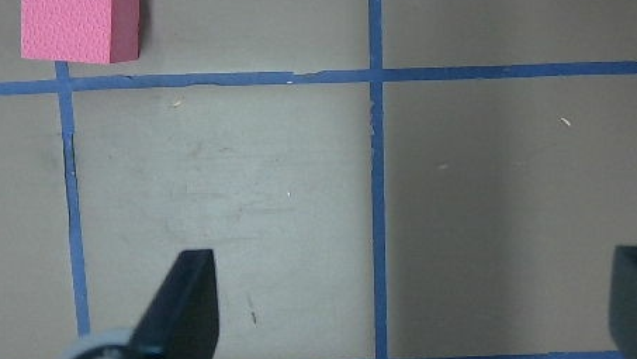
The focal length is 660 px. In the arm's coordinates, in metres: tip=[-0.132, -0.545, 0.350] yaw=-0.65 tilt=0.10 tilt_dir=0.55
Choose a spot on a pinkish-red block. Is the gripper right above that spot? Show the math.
Pinkish-red block: at (78, 17)
Spot straight below the gripper: (375, 99)
Gap right in the picture: about -0.199 m
Gap up in the picture: about 0.066 m
Picture right, in the arm's axes = (cos(yaw), sin(yaw)) = (cos(-0.65), sin(-0.65)) = (0.796, -0.605)
Picture up, in the arm's axes = (-sin(yaw), cos(yaw)) = (0.605, 0.796)
Move = gap right * picture right + gap up * picture up = -0.199 * (0.796, -0.605) + 0.066 * (0.605, 0.796) = (-0.118, 0.173) m
Target = tip + move = (-0.132, -0.545) + (-0.118, 0.173) = (-0.250, -0.372) m
Length of the move = sqrt((-0.118)^2 + 0.173^2) = 0.209 m
Lined up (within 0.02 m)? 0.209 >= 0.02, so no
